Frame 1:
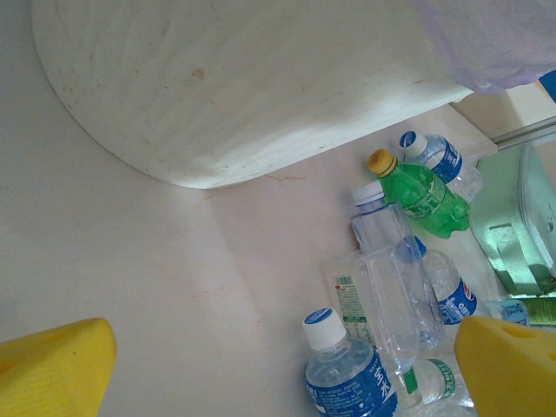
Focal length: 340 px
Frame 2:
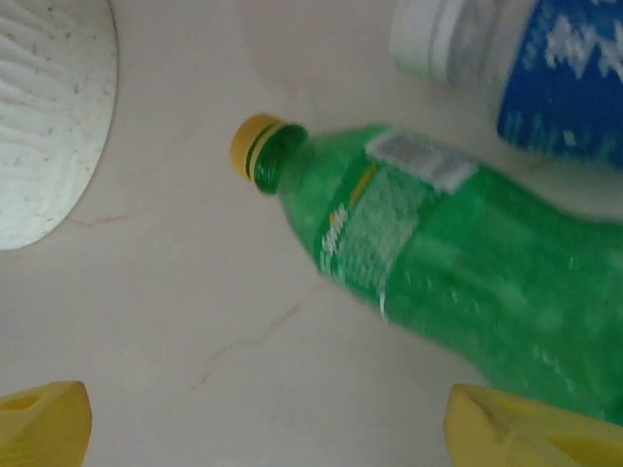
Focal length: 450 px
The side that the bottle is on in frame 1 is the right.
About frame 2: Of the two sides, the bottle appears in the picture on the right.
